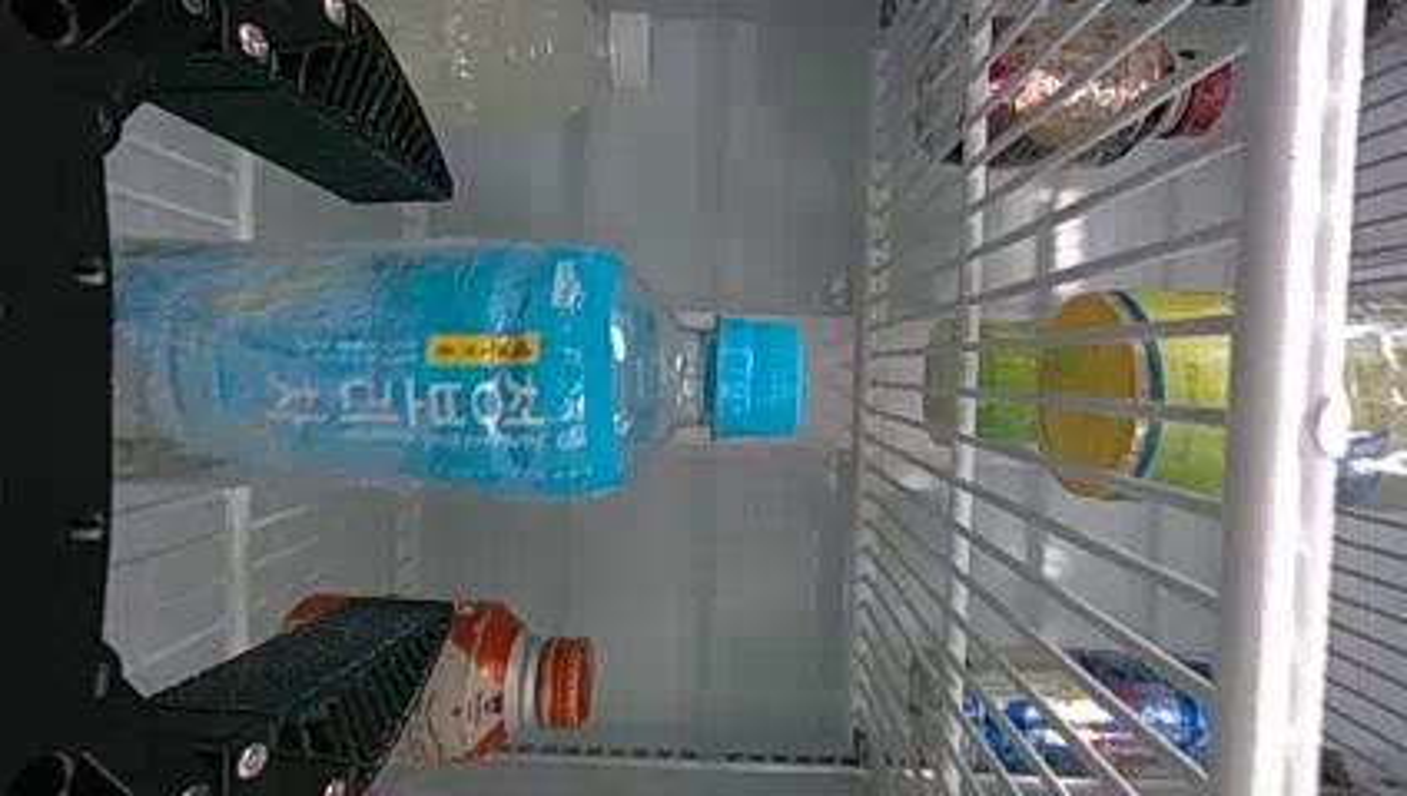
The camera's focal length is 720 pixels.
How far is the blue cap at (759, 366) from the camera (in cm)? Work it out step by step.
True size ~ 2.8 cm
Edge pixels: (759, 323), (759, 436)
Size in the image = 436 - 323 = 113 px
Depth = focal length * true size / size in the image = 720 * 2.8 / 113 = 17.8 cm
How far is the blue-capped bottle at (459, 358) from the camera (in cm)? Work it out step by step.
True size ~ 5.9 cm
Edge pixels: (453, 487), (466, 242)
Size in the image = sqrt((466 - 453)**2 + (487 - 242)**2) = 245 px
Depth = focal length * true size / size in the image = 720 * 5.9 / 245 = 17.3 cm
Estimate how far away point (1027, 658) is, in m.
0.322
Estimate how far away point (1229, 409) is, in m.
0.120
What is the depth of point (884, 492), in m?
0.416
